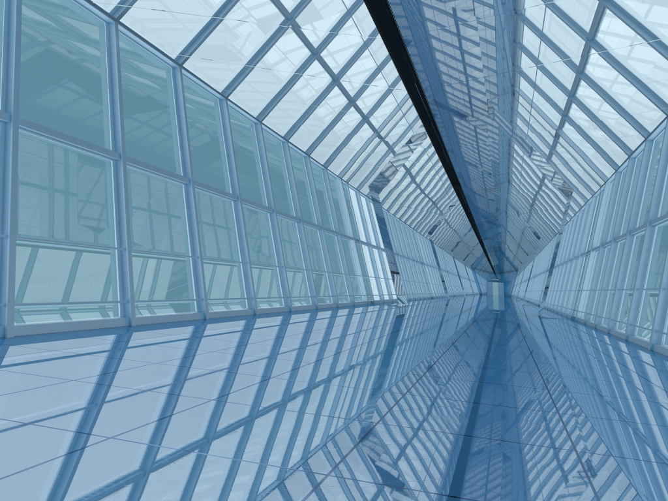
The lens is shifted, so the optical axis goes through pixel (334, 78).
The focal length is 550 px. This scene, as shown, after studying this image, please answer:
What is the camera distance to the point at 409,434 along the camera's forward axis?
2845 millimetres

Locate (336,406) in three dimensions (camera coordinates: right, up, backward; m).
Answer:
(0.01, -2.00, -3.36)

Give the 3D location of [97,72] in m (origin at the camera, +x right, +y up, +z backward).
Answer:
(-20.20, 0.54, -47.17)

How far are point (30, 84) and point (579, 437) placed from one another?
173 feet

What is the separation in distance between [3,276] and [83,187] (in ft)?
133

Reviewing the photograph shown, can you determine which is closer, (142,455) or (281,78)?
(142,455)

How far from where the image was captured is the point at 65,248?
40878 millimetres

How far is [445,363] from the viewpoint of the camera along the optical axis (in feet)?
18.6

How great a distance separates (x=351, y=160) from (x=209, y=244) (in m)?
20.7

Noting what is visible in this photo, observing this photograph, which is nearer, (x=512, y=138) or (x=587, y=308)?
(x=512, y=138)

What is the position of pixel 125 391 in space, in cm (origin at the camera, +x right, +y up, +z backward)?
(-128, -192, -338)

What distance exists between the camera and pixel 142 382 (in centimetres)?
368

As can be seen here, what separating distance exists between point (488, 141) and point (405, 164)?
3.43 metres

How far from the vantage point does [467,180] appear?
15.6 meters

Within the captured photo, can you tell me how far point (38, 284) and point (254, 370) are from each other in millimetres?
43843

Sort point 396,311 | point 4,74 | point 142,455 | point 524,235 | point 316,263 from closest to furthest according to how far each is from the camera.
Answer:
point 142,455
point 4,74
point 396,311
point 316,263
point 524,235

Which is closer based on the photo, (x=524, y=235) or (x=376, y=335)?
(x=376, y=335)

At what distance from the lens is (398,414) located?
3274 mm

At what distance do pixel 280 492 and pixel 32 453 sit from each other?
3.37ft

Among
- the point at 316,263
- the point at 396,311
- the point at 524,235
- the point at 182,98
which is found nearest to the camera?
the point at 182,98

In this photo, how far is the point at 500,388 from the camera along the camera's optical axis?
4389 millimetres

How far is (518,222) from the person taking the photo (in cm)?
2681

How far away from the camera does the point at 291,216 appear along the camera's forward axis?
578 inches
